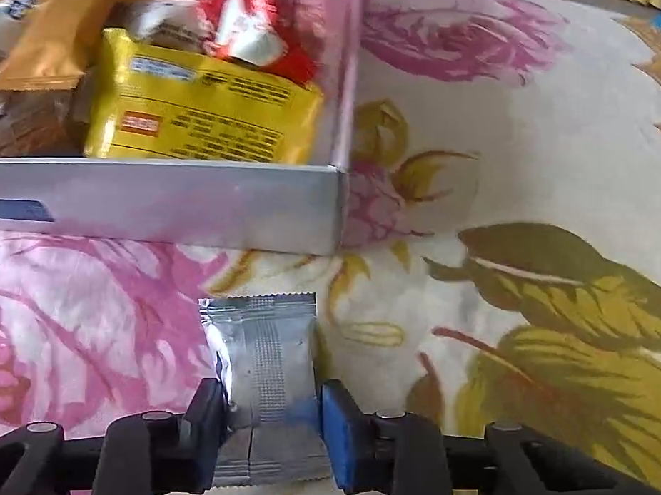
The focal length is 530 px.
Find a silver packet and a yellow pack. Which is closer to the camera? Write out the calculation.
Silver packet: at (258, 339), depth ≈ 14.3 cm
Yellow pack: at (159, 101), depth ≈ 17.8 cm
Comparison: 14.3 < 17.8
Answer: silver packet
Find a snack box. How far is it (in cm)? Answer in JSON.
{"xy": [223, 204], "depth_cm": 17.6}
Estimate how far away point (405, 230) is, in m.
0.205
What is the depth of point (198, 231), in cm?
19.2
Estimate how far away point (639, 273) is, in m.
0.189
